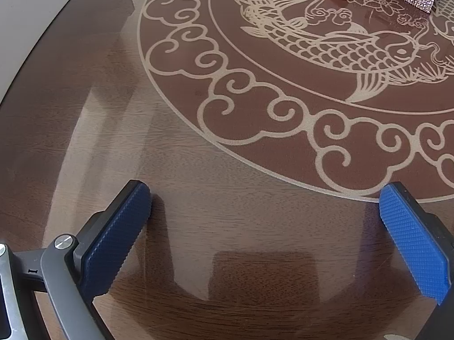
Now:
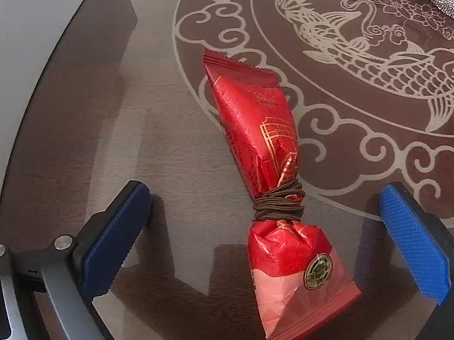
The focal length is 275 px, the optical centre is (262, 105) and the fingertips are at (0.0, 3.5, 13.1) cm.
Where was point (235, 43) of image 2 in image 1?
[186, 20]
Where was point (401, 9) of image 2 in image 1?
out of view
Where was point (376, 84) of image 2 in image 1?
[302, 56]
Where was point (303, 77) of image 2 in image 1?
[233, 47]
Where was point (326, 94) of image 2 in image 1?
[249, 61]
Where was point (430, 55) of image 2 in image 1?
[374, 36]
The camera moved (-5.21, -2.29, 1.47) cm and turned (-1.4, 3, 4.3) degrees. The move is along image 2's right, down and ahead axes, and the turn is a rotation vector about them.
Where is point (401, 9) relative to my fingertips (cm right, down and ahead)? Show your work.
In image 1: out of view, so can't triangulate
Depth by eye: about 19.0 cm
Right of the camera: about 11.1 cm
Down from the camera: about -7.7 cm
From the fingertips = (right, down, depth) - fingertips = (11.1, -7.7, 19.0) - (0.0, 3.5, 13.1) = (11.1, -11.2, 5.9) cm
Between the fingers? no
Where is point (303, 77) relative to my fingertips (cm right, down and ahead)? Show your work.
In image 1: (233, 47)
Lens distortion: small
Corrected for the turn = (233, 47) rotated by (1.4, -3, -4.3) degrees = (214, 42)
Disparity in x = 214 - 303 = -89 px
Pixels from centre = 214 - 262 = -48 px
Depth = (focal length * move right - pixels from centre * move ahead) / disparity = (275 * (-5.21) - (-48) * 1.47) / (-89) = (-1432.75 - (-70.56)) / (-89) = -1362.19 / (-89) = 15.3 cm
Right of the camera = (x - centre x) * depth / focal length = (303 - 262) * 15.3 / 275 = 2.3 cm
Down from the camera = (y - centre y) * depth / focal length = (77 - 105) * 15.3 / 275 = -1.6 cm
From the fingertips = (right, down, depth) - fingertips = (2.3, -1.6, 15.3) - (0.0, 3.5, 13.1) = (2.3, -5.1, 2.2) cm
Between the fingers? no
